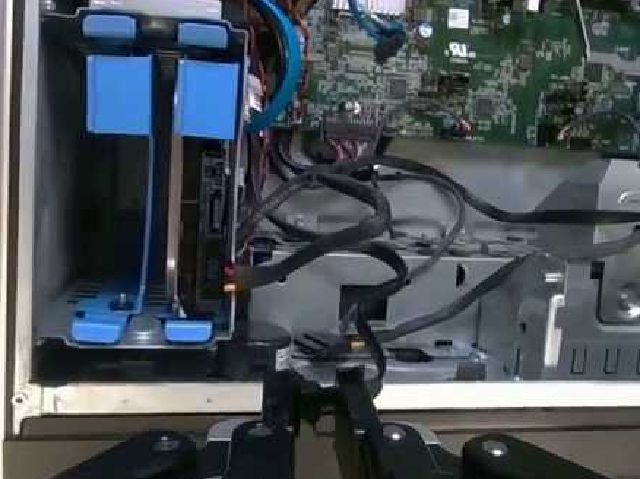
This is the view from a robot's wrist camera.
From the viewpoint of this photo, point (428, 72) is 35.9 cm away.
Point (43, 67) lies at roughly 17.7 cm from the camera.
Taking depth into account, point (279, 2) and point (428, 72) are 12.0 cm apart.
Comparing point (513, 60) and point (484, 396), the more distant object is point (513, 60).
